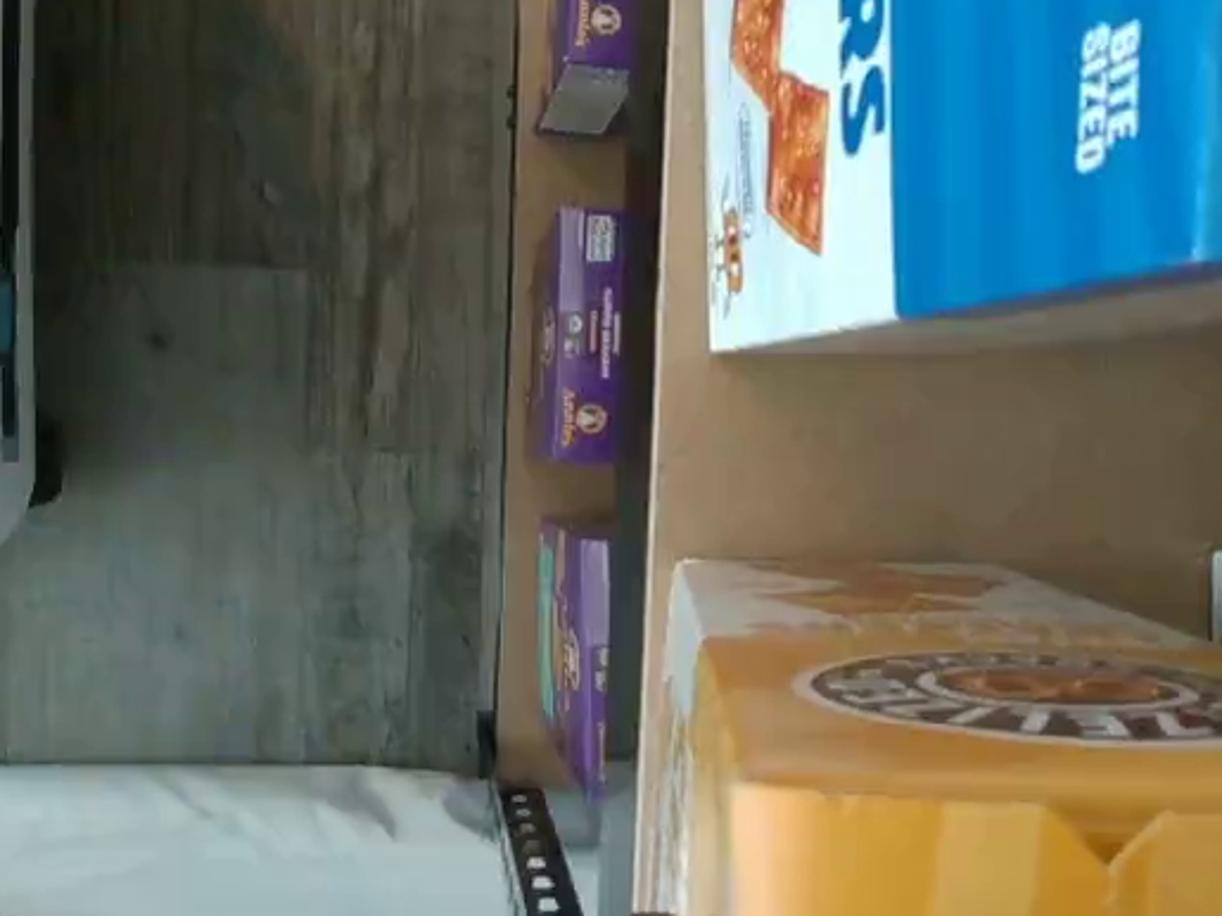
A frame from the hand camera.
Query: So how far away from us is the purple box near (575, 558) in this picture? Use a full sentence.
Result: The camera sees the purple box near (575, 558) at a depth of 794 millimetres.
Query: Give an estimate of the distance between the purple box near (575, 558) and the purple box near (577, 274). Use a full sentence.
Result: Between the purple box near (575, 558) and the purple box near (577, 274), the distance is 158 millimetres.
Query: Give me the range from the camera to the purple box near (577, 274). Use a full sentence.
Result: By my estimate, the purple box near (577, 274) is 770 millimetres from the camera.
